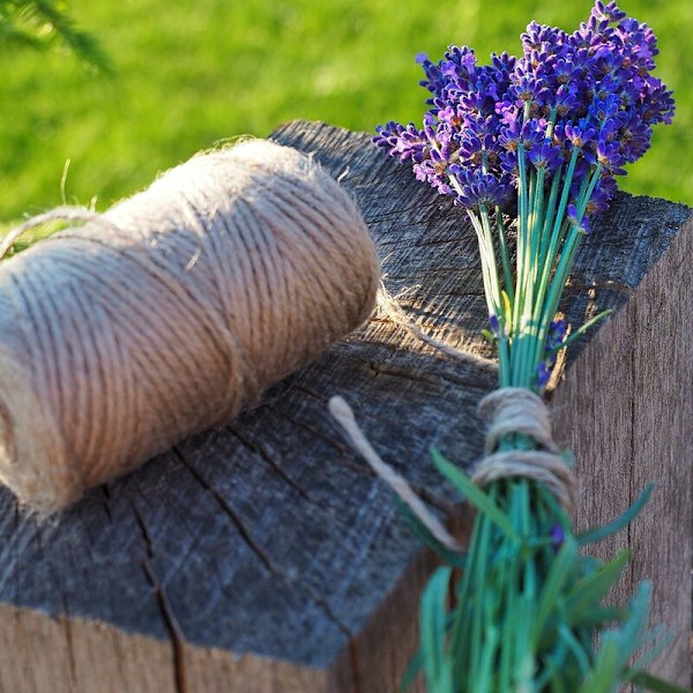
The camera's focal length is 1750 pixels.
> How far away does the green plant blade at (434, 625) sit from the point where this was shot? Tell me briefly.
About 37.1cm.
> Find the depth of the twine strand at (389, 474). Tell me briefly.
Roughly 41.4cm.
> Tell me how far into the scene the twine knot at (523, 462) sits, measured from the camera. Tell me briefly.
That's 40.8cm.
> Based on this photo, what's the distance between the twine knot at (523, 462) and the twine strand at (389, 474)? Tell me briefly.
That's roughly 3.2cm.
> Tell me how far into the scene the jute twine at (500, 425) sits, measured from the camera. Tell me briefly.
It's roughly 41.9cm from the lens.
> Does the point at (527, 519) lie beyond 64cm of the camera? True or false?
false
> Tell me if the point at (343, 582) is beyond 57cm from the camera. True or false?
false
